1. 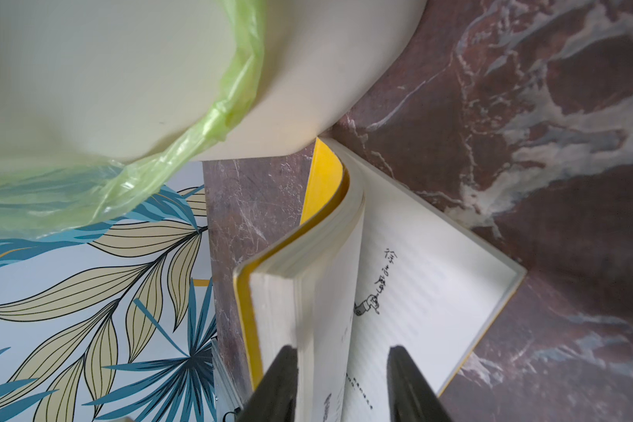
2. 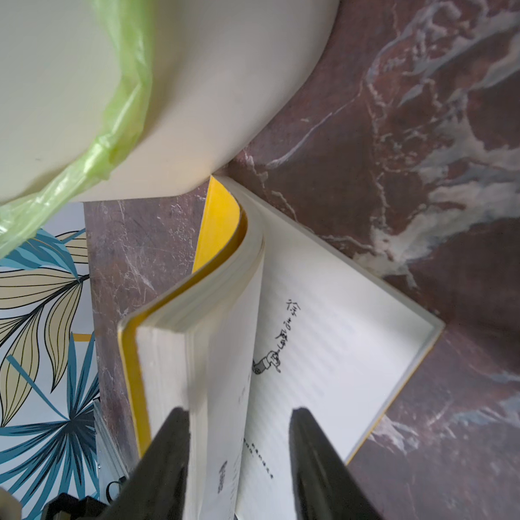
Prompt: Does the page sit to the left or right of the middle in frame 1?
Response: Right

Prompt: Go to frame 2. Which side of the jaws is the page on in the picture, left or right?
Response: Right

